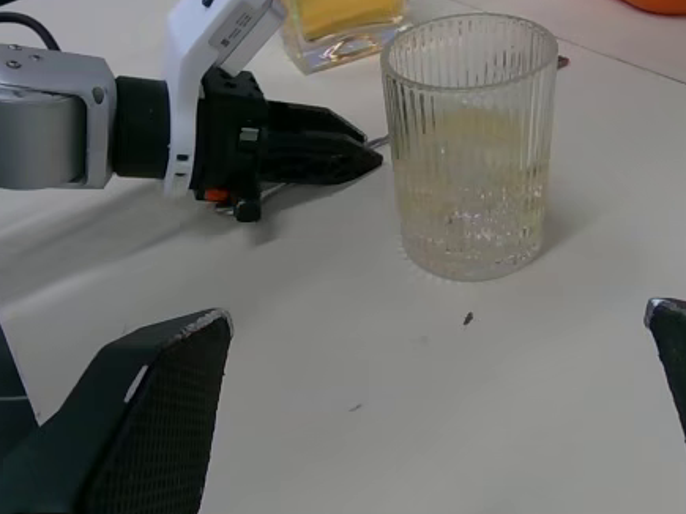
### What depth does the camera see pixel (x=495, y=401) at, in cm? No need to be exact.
22 centimetres

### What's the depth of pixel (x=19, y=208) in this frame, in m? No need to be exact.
0.37 metres

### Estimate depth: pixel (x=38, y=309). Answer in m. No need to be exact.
0.30 metres

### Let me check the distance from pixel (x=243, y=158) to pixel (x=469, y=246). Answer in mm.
119 millimetres

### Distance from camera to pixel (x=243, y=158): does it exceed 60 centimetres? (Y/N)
N

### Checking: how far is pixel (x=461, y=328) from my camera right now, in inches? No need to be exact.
10 inches

